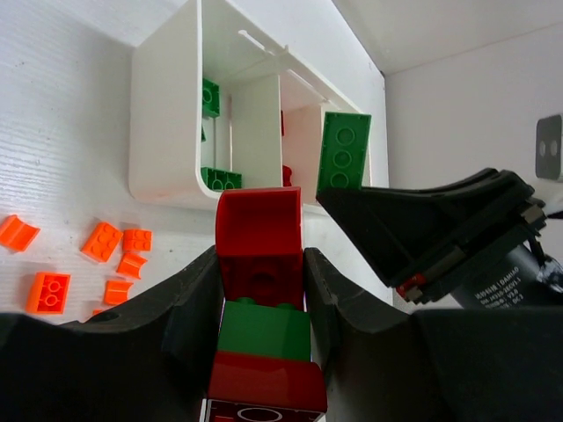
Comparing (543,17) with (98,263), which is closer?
(98,263)

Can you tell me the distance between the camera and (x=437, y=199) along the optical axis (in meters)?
0.21

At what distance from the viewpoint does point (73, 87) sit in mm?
233

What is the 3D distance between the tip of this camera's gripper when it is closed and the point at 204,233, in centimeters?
18.8

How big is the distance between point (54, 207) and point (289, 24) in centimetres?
41.5

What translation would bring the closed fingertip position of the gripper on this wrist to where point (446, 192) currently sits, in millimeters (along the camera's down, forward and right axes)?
(-32, 70, 111)

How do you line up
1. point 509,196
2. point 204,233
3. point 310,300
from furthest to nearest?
point 204,233 → point 509,196 → point 310,300

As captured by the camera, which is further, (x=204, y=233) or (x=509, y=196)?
(x=204, y=233)

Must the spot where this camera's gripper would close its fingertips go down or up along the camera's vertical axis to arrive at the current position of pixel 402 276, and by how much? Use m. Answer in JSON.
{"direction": "down", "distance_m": 0.023}

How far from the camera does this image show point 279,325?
107 mm

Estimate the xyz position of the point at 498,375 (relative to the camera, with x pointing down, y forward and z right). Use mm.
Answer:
(14, 30, 19)

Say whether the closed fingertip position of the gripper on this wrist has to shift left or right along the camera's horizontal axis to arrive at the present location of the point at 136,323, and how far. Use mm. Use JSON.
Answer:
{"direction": "left", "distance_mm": 24}

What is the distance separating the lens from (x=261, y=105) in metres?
0.33

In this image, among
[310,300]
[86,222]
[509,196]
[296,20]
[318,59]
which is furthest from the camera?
[318,59]

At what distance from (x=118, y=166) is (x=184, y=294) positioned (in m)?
0.20

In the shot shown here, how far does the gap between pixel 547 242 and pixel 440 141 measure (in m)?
0.31

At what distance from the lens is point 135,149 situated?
0.836 feet

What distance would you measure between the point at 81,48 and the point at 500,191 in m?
0.29

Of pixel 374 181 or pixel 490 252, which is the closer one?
pixel 490 252

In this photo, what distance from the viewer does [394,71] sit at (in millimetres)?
905

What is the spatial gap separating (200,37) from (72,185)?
0.422 feet

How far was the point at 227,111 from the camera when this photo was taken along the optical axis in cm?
35.5

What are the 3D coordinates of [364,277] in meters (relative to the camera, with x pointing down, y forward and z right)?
(0.117, 0.657, 0.155)

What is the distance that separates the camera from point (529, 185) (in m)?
0.19

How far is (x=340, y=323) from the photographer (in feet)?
0.23

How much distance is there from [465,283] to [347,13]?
0.66 m

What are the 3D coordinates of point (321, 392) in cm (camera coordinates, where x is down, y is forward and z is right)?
(4.6, 8.9, 1.0)
